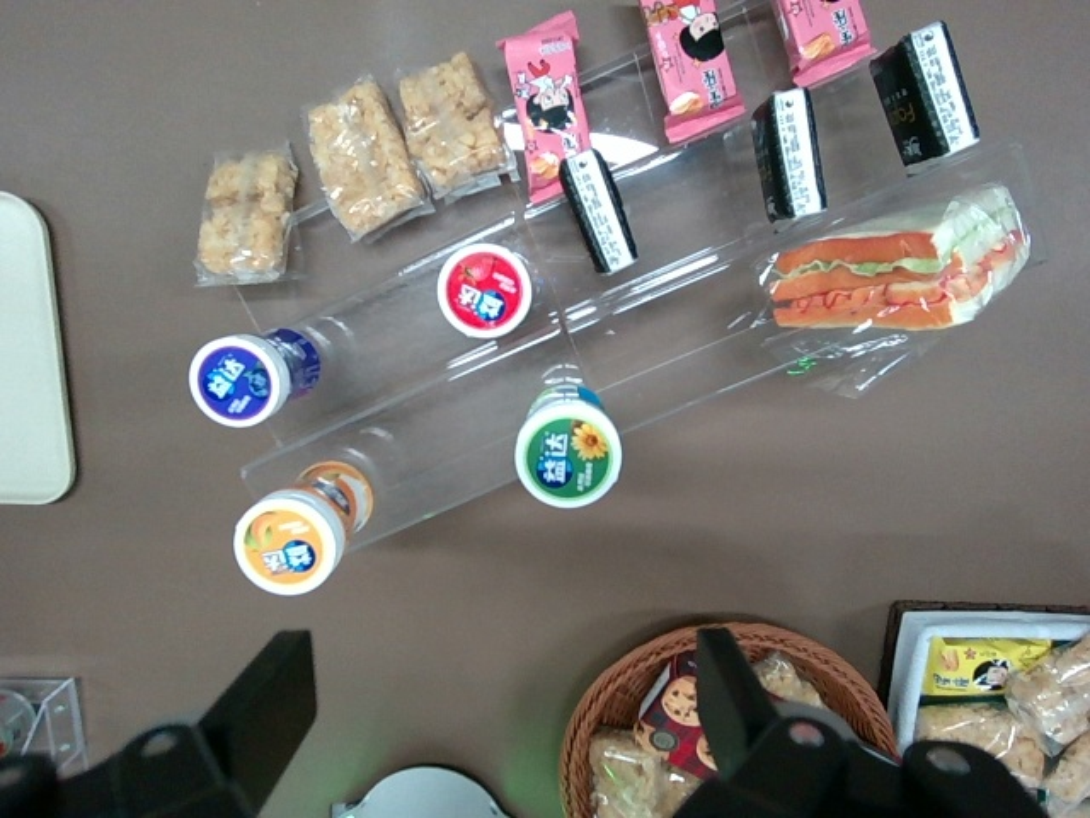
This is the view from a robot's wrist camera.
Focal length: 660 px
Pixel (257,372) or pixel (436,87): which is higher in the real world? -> pixel (257,372)
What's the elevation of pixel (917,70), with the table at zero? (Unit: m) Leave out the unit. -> 0.141
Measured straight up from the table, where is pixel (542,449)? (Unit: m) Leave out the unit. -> 0.230
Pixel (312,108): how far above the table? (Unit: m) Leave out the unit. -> 0.015
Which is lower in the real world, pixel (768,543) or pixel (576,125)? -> pixel (768,543)
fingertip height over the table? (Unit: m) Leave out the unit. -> 0.412
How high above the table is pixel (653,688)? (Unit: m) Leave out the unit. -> 0.051
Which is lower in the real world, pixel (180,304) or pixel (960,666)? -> pixel (180,304)
